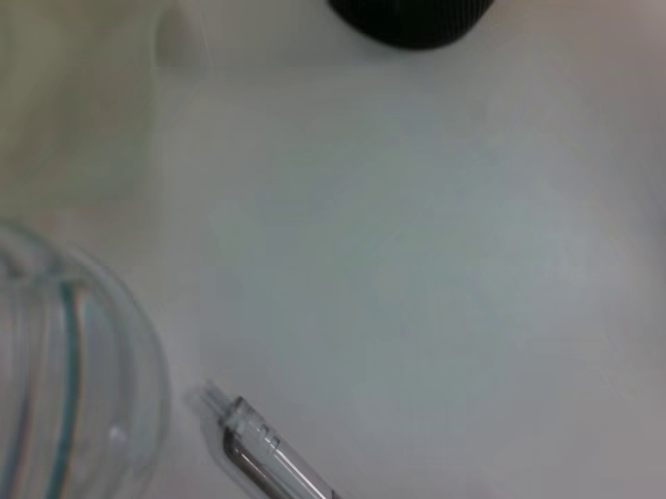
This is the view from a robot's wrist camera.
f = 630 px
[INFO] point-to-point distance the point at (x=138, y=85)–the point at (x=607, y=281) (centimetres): 19.9
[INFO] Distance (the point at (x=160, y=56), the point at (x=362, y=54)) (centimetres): 8.1
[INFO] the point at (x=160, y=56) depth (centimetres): 24.1
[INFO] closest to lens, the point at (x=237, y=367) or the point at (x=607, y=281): point at (x=237, y=367)
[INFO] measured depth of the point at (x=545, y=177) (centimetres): 26.8
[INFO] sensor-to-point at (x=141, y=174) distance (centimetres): 22.7
